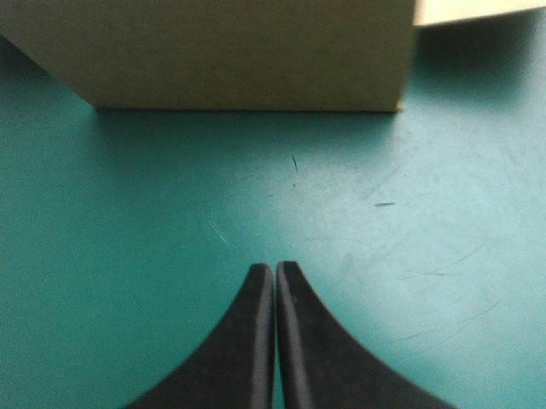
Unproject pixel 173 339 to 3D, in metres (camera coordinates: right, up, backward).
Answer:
(-0.048, -0.078, -0.211)

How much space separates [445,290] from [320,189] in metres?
0.076

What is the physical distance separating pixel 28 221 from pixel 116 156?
0.061 metres

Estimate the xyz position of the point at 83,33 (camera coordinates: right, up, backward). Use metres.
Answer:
(-0.078, 0.063, -0.179)

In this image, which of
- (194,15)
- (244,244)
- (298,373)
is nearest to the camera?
(298,373)

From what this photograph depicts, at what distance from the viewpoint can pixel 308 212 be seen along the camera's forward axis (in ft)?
0.712

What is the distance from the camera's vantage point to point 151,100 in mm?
236

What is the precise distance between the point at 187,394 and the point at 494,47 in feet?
0.763

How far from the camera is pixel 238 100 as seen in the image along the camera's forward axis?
0.740ft

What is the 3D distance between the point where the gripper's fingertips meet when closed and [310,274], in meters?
0.091

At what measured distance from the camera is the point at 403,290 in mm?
199

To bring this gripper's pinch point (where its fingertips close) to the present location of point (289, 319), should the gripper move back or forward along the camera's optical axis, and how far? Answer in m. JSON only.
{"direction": "back", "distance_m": 0.033}

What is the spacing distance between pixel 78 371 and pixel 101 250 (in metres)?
0.060

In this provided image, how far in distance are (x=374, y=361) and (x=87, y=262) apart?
0.648ft

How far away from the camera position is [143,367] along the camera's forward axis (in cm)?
21.0

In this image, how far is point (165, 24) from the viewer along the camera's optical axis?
0.167 meters

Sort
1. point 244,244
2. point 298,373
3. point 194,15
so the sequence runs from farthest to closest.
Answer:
point 244,244
point 194,15
point 298,373

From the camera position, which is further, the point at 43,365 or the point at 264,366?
the point at 43,365

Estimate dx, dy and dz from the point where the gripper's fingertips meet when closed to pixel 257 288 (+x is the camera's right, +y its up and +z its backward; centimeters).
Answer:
(-0.5, 0.7, 2.0)

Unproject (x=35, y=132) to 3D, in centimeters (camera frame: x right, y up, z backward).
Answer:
(-14.2, 3.1, -25.8)

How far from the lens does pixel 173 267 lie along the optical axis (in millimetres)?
221

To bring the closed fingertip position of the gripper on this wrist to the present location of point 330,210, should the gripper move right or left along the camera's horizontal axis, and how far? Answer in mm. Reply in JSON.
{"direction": "right", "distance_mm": 29}

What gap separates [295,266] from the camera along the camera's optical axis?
0.371 ft

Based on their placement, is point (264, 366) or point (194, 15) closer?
point (264, 366)

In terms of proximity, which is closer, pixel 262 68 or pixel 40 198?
pixel 262 68

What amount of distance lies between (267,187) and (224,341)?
0.487ft

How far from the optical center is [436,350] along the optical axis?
0.190 metres
